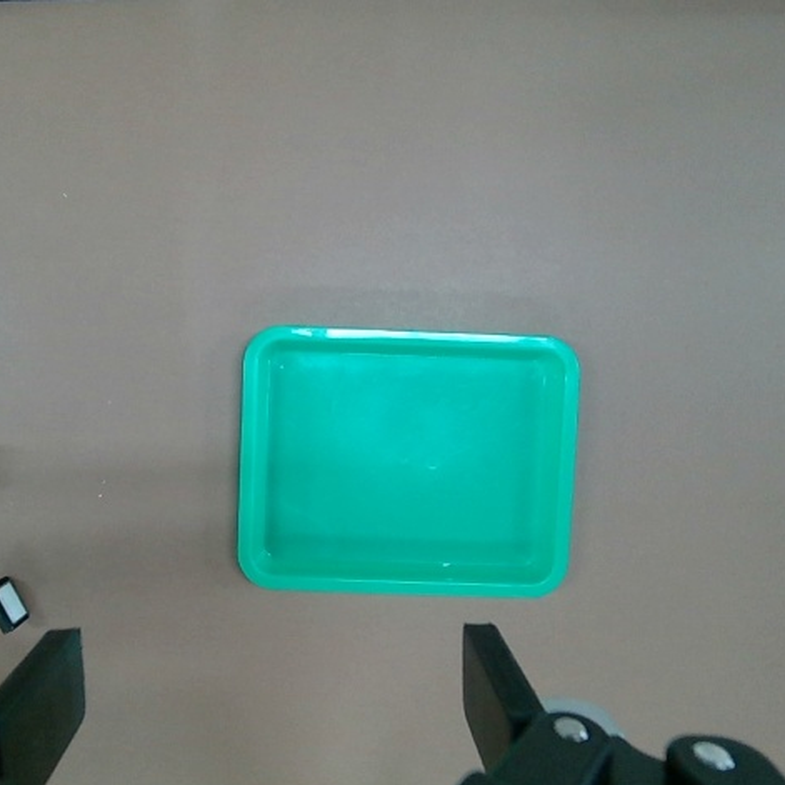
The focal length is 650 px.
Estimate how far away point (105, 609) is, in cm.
67.6
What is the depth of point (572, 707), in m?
0.68
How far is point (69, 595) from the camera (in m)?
0.68
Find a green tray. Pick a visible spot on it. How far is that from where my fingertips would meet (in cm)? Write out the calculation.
Where the fingertips would meet: pixel (273, 637), depth ≈ 16.4 cm
Green tray: pixel (409, 454), depth ≈ 66.6 cm
Forward = object depth - fingertip depth = 66.6 - 16.4 = 50.2 cm
Right of the fingertips ≈ 10.7 cm
Down from the fingertips ≈ -0.7 cm
Distance = √(forward² + right² + down²) = √(50.2² + 10.7² + (-0.7)²) = 51.3 cm
